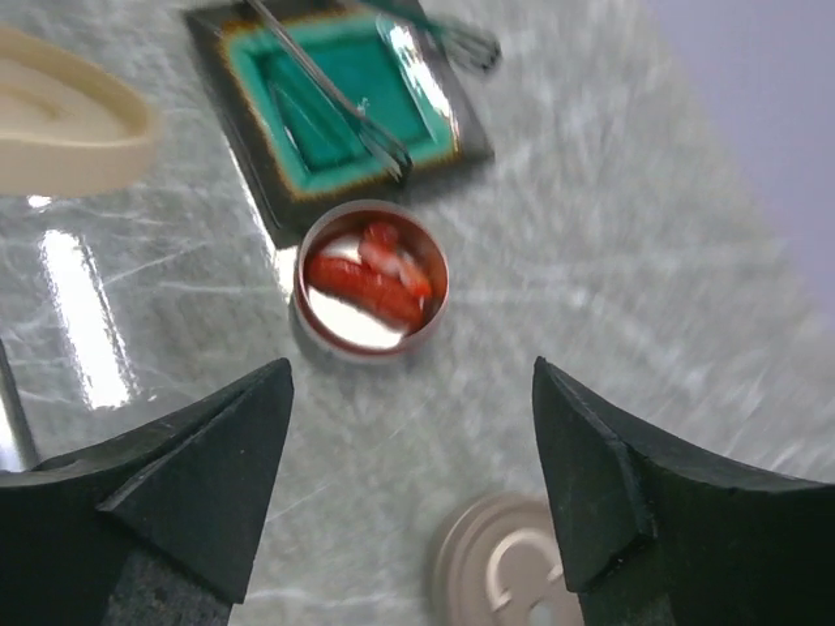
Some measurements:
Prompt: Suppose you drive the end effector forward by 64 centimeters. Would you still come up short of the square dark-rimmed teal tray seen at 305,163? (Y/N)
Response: N

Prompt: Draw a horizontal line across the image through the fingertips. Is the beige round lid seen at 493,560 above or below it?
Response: below

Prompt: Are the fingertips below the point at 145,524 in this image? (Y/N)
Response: N

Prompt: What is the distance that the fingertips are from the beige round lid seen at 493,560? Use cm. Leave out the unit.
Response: 23.8

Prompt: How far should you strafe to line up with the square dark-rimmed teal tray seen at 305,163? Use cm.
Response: left: 9.7

